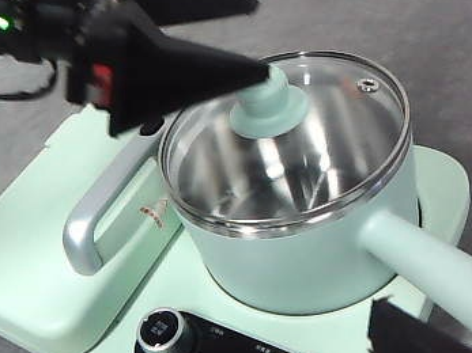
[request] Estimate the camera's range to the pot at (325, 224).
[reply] Approx. 13.1 in
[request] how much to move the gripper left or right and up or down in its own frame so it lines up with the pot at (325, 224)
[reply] Right 3.5 in, down 2.9 in
